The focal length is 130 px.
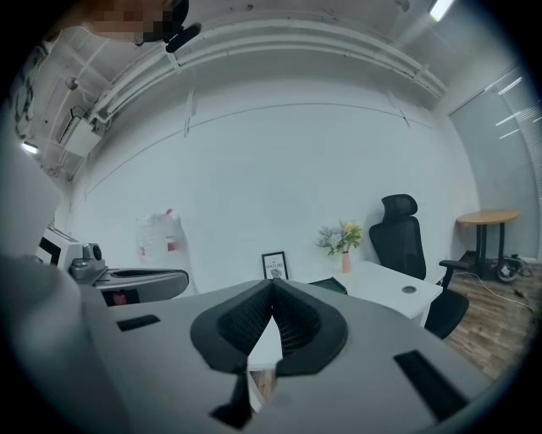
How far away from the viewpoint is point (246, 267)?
0.820 m

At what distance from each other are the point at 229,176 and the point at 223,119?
562 mm

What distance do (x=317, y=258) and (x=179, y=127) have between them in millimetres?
1628

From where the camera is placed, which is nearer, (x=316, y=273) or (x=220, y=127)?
(x=316, y=273)

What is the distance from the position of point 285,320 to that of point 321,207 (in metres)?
0.843

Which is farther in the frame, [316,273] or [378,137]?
[378,137]

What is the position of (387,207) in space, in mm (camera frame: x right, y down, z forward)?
(771, -63, 682)

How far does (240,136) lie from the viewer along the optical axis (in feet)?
2.927

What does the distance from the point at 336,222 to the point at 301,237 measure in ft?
0.893

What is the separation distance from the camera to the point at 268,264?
793 mm

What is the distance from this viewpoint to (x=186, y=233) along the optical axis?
2.780ft

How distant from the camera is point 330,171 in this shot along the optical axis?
0.858m

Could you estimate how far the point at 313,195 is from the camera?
848 mm

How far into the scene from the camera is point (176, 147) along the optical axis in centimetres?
89.4

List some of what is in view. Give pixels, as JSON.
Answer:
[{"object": "box", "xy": [329, 286]}, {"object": "table", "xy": [389, 292]}]

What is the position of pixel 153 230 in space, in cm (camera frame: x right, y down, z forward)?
(-75.9, 9.2, 64.8)

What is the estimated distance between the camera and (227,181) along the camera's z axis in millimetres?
869
